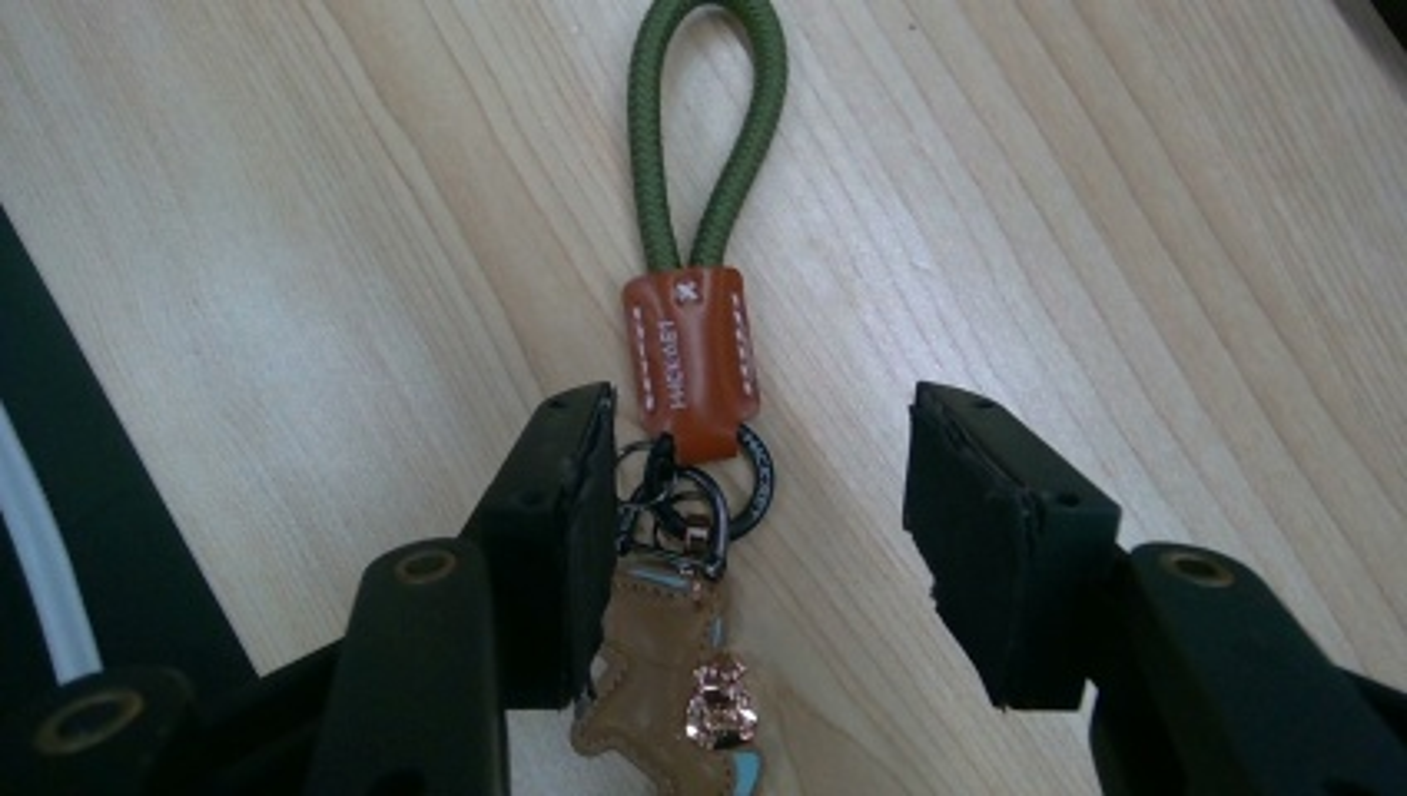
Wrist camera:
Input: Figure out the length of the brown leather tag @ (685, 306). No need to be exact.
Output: 4 cm
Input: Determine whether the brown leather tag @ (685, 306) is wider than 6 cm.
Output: no
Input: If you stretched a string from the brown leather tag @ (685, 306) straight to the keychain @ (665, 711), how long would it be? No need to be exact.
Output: 9 cm
